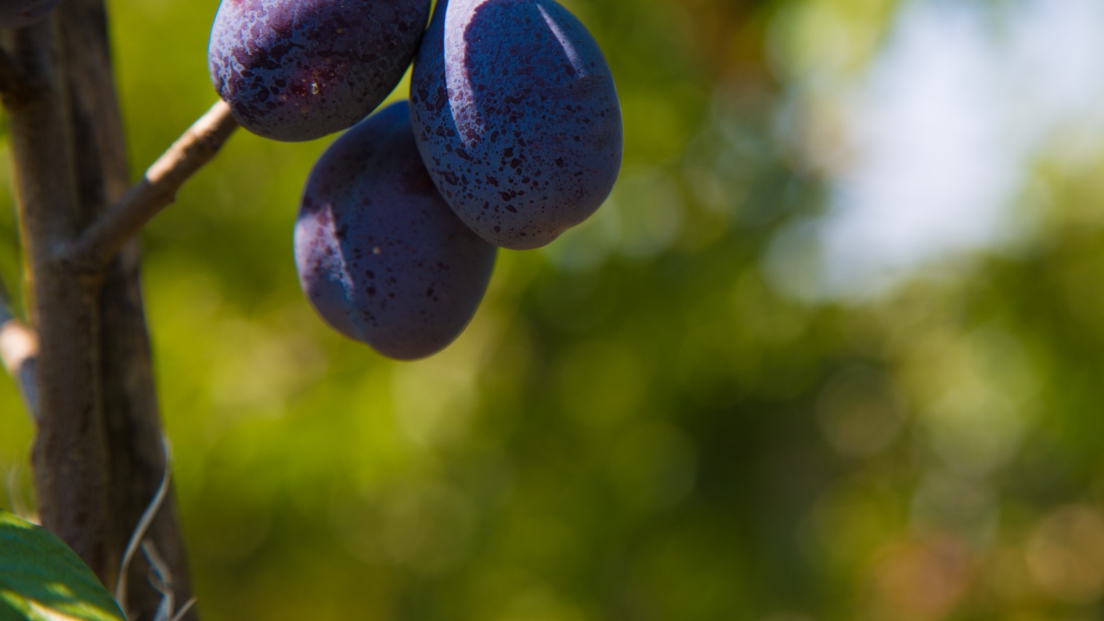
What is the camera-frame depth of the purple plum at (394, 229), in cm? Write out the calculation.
Opposite edges: (326, 149), (446, 346)
True size parallel to the image plane ≈ 3.6 cm
Apparent size = √((446 - 326)² + (346 - 149)²) = 231 px
Focal length ≈ 3290 px
Distance = focal length · true size / apparent size = 3290 · 3.6 / 231 = 51.3 cm
